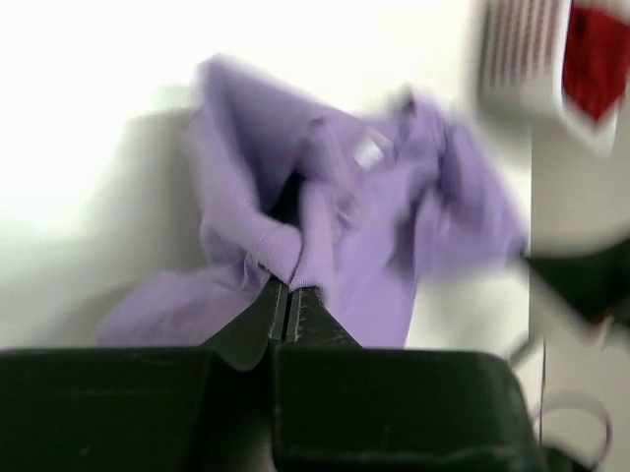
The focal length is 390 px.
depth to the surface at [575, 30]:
21.2in
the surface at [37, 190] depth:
8.1in
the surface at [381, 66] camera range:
14.7in
